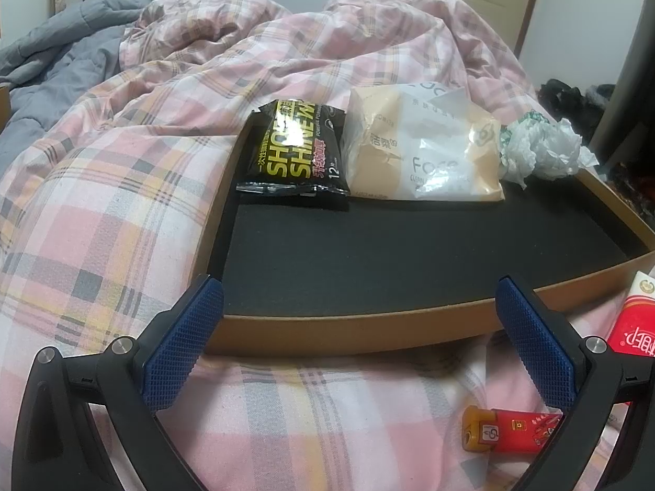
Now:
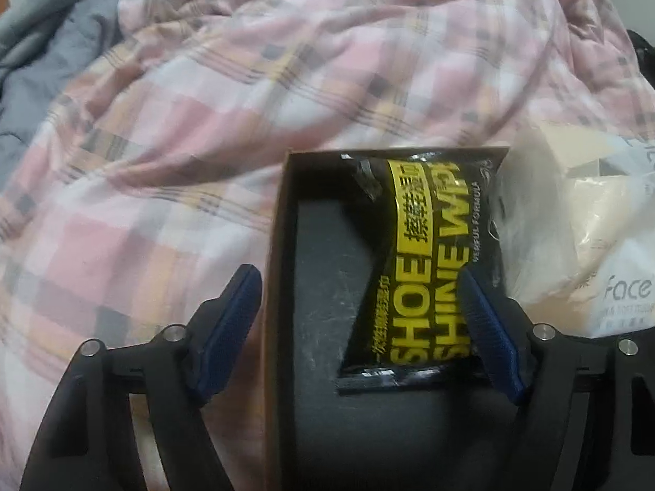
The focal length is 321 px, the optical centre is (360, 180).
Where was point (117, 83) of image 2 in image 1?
[130, 93]
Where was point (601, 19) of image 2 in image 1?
[496, 60]
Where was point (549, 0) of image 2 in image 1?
[443, 48]
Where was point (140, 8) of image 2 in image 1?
[137, 51]
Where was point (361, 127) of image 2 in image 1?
hidden
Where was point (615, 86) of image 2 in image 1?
[502, 106]
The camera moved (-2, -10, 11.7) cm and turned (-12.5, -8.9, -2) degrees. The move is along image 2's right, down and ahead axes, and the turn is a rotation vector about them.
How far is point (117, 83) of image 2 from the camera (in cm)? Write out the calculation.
Same point in image 1: (130, 93)
Lens distortion: too large to triangulate
Depth by eye ≈ 22.1 cm
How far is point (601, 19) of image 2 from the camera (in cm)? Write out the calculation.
Same point in image 1: (496, 60)
Lens distortion: too large to triangulate
Depth by eye ≈ 41.2 cm
